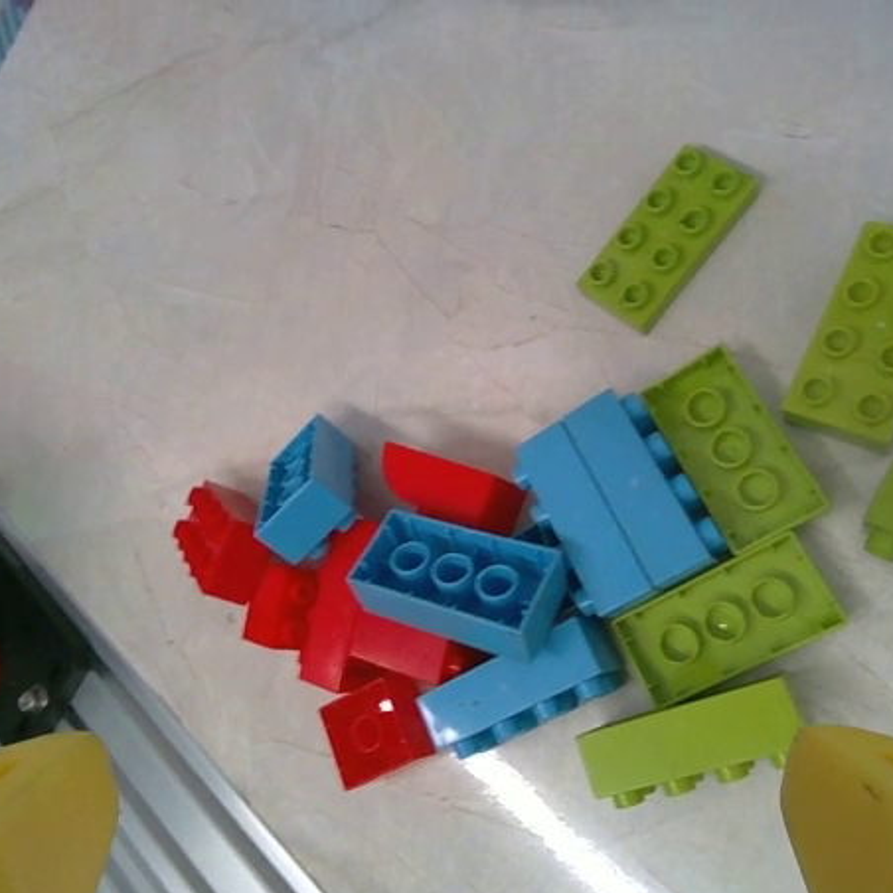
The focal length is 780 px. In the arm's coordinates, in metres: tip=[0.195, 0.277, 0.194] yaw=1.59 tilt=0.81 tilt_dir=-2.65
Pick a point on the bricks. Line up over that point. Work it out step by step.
Bricks: pixel (453, 577)
Where the gripper would land: (671, 706)
Error right in the picture ≈ -0.065 m
Error up in the picture ≈ 0.040 m
Picture right, in the arm's axes = (cos(yaw), sin(yaw)) = (cos(1.59), sin(1.59)) = (-0.019, 1.000)
Picture up, in the arm's axes = (-sin(yaw), cos(yaw)) = (-1.000, -0.019)
Move = error right * picture right + error up * picture up = -0.065 * (-0.019, 1.000) + 0.040 * (-1.000, -0.019) = (-0.039, -0.066) m
Target = tip + move = (0.195, 0.277) + (-0.039, -0.066) = (0.156, 0.211) m
Length of the move = sqrt((-0.039)^2 + (-0.066)^2) = 0.077 m
Lined up before the move (within 0.02 m)? 0.077 >= 0.02, so no
